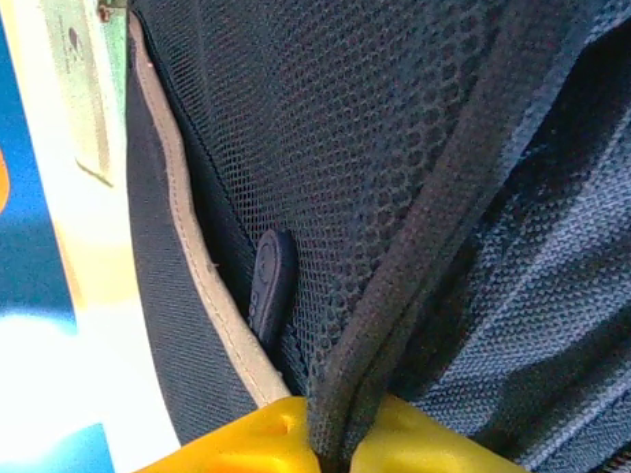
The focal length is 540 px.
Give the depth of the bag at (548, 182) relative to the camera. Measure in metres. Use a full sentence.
The bag at (548, 182) is at a depth of 0.077 metres.
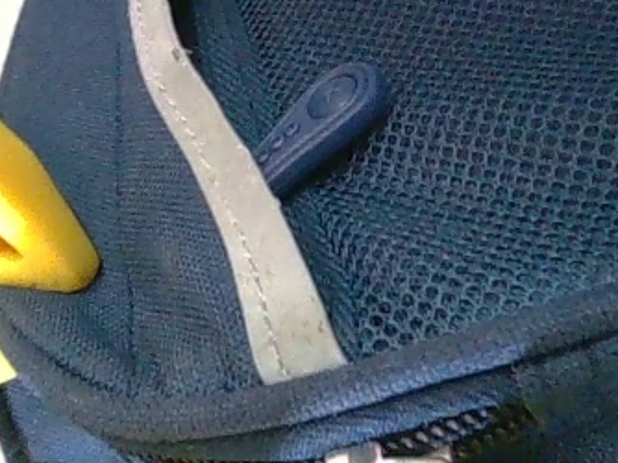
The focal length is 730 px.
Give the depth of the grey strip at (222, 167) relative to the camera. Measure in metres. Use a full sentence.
The grey strip at (222, 167) is at a depth of 0.101 metres.
